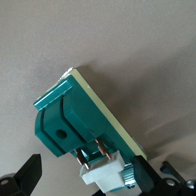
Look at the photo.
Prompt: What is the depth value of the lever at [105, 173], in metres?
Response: 0.13 metres

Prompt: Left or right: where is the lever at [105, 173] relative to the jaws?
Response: Right

